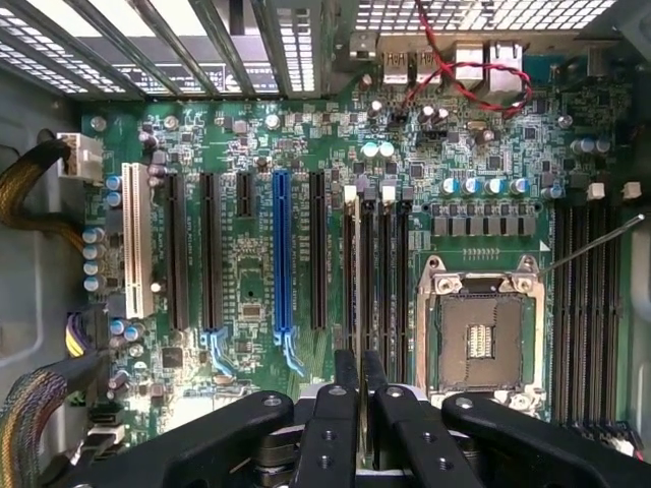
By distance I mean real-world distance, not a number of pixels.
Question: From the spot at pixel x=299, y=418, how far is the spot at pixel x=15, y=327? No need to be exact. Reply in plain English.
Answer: The distance separating the spot at pixel x=299, y=418 and the spot at pixel x=15, y=327 is roughly 16 centimeters.

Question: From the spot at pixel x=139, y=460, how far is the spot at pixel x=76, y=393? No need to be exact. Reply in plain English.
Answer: The distance separating the spot at pixel x=139, y=460 and the spot at pixel x=76, y=393 is roughly 15 centimeters.

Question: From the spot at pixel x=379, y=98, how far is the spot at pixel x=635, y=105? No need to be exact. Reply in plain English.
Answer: The distance separating the spot at pixel x=379, y=98 and the spot at pixel x=635, y=105 is roughly 15 centimeters.

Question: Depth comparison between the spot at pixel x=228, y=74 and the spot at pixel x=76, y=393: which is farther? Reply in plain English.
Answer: Of the pair the spot at pixel x=228, y=74 and the spot at pixel x=76, y=393, the one farther out is the spot at pixel x=228, y=74.

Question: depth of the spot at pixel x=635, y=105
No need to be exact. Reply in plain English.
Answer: The distance between the lens and the spot at pixel x=635, y=105 is 23 centimeters.

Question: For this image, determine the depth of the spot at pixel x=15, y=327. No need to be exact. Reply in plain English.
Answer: Along the camera's viewing axis, the spot at pixel x=15, y=327 is 19 centimeters out.

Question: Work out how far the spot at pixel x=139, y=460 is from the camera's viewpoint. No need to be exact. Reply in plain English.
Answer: The picture puts the spot at pixel x=139, y=460 at a depth of 8 centimeters.

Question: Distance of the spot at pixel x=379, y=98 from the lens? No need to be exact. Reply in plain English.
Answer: The camera sees the spot at pixel x=379, y=98 at a depth of 23 centimeters.

